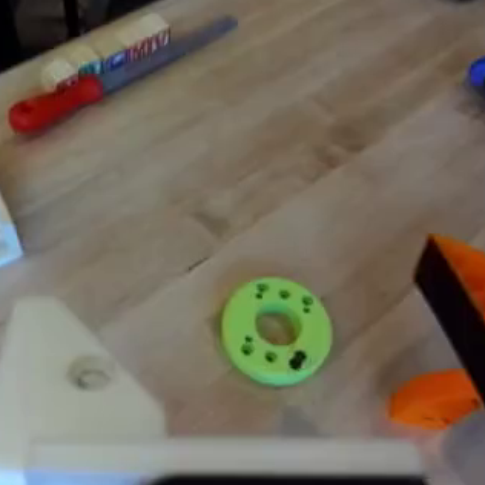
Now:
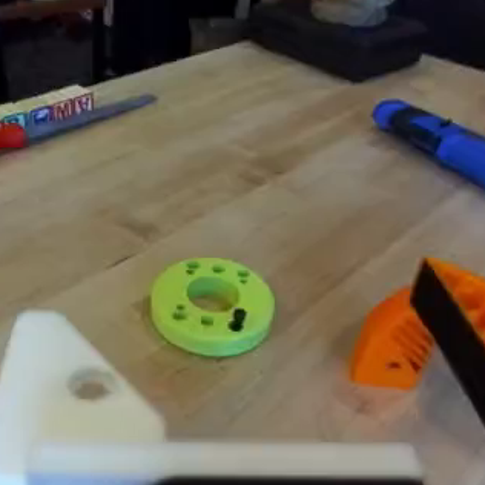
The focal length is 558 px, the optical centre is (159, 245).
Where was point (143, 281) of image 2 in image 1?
[215, 294]
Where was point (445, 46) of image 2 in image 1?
out of view
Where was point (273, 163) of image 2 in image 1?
[352, 134]
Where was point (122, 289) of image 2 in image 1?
[196, 300]
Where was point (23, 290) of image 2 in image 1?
[110, 296]
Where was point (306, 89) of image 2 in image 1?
[401, 12]
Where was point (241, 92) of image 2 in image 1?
[329, 15]
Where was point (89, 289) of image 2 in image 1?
[168, 299]
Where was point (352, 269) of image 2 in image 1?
[410, 287]
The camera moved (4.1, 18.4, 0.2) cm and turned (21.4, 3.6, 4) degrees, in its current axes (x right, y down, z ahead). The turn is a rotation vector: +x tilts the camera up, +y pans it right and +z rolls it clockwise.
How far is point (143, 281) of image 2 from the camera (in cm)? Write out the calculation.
Same point in image 1: (215, 294)
Lens distortion: small
Corrected for the turn = (215, 294) rotated by (-21.4, -3.6, -4) degrees = (195, 518)
Shift in y = 518 - 281 = 237 px
Pixels from centre = 518 - 245 = 273 px
Depth = (focal length * move down - pixels from centre * move ahead) / shift = (558 * 18.4 - 273 * 0.2) / 237 = (10267.2 - 54.6) / 237 = 10212.6 / 237 = 43.1 cm
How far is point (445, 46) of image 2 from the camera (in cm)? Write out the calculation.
Same point in image 1: out of view, so can't triangulate
Depth: about 140.5 cm
